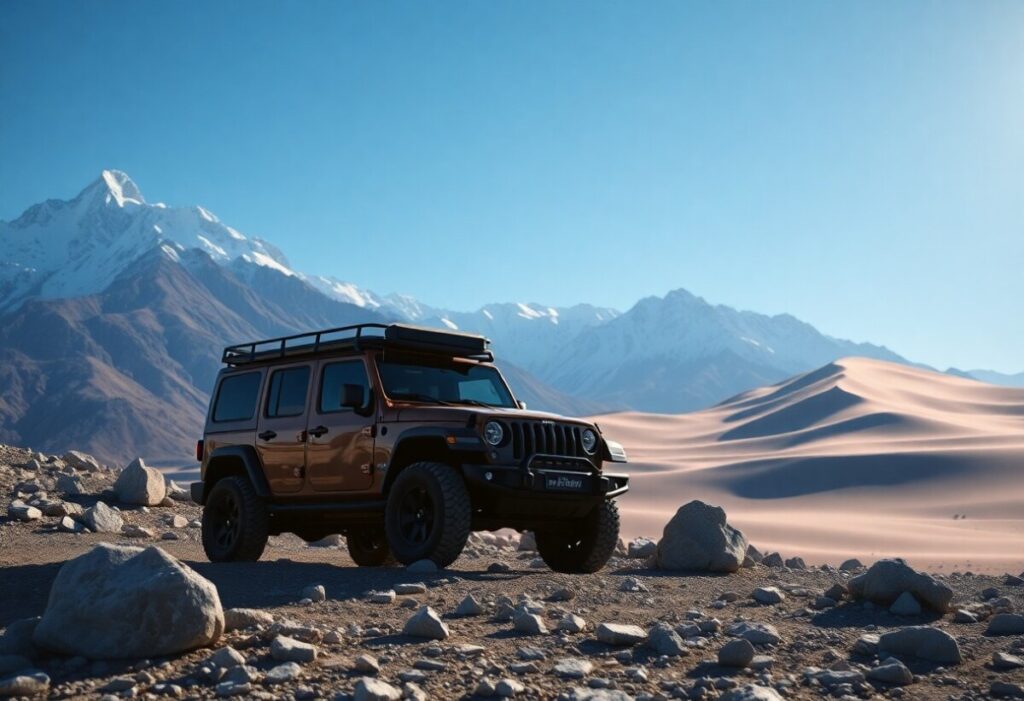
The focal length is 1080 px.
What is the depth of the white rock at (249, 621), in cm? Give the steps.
Edge pixels: (224, 620), (273, 615)
Actual size ≈ 30.2 cm
Size in the image = √((273 - 224)² + (620 - 615)²) = 49 px
Distance from the camera = focal length · actual size / size in the image = 1080 · 30.2 / 49 = 665.6 cm
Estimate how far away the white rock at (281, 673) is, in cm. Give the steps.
Edge pixels: (264, 680), (302, 668)
Actual size ≈ 21.0 cm
Size in the image = √((302 - 264)² + (680 - 668)²) = 40 px
Distance from the camera = focal length · actual size / size in the image = 1080 · 21.0 / 40 = 567.0 cm
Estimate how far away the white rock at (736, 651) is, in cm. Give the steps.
Edge pixels: (717, 653), (755, 653)
Actual size ≈ 22.2 cm
Size in the image = 755 - 717 = 38 px
Distance from the camera = focal length · actual size / size in the image = 1080 · 22.2 / 38 = 630.9 cm
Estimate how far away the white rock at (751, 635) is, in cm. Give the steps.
Edge pixels: (727, 631), (781, 637)
Actual size ≈ 35.9 cm
Size in the image = √((781 - 727)² + (637 - 631)²) = 54 px
Distance from the camera = focal length · actual size / size in the image = 1080 · 35.9 / 54 = 718.0 cm
